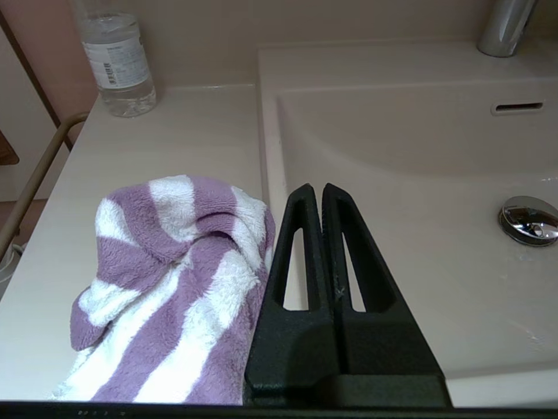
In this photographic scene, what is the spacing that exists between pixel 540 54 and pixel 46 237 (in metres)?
0.600

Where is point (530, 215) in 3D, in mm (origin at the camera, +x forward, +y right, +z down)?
(409, 278, 7)

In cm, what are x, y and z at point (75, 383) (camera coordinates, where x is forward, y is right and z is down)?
(20.8, -11.3, 9.6)

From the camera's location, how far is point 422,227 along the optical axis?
414 mm

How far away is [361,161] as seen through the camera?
18.48 inches

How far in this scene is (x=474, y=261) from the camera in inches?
15.07

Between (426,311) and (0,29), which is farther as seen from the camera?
(0,29)

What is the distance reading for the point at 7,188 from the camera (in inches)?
24.32

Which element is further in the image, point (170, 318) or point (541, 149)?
point (541, 149)

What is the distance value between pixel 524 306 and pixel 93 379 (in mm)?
359

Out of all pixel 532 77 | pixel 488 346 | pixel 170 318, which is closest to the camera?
pixel 170 318

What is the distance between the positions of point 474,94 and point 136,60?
40.0cm

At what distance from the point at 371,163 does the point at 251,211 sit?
0.858 ft

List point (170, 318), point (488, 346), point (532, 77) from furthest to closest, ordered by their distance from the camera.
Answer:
1. point (532, 77)
2. point (488, 346)
3. point (170, 318)

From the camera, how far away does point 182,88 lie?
0.533 m

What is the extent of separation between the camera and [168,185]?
0.250 m

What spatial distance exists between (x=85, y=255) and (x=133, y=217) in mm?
125

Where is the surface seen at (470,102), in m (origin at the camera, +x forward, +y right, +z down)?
(0.450, 0.231, -0.128)

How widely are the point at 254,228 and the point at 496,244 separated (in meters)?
0.288

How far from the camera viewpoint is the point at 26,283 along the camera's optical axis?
31.5 centimetres

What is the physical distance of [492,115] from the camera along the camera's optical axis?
0.458 meters

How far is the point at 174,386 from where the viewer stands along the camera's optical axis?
0.197m

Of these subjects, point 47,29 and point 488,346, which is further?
point 47,29
